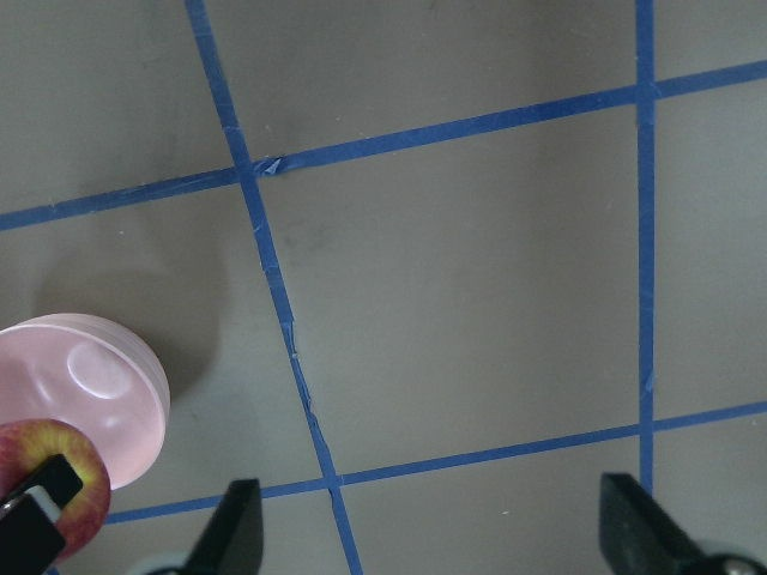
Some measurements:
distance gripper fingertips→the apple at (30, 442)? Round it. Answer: 20 centimetres
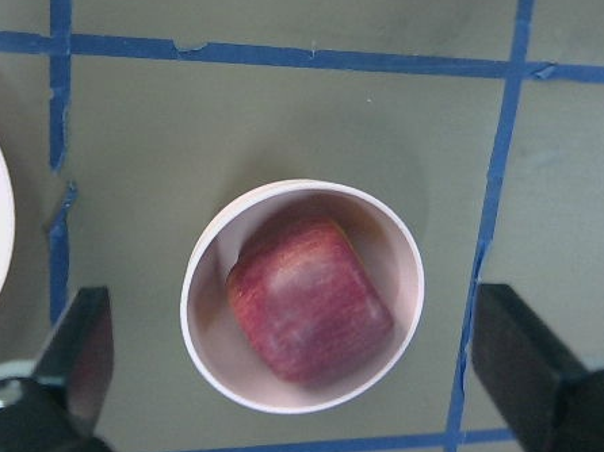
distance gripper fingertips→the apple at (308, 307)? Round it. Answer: 13 centimetres
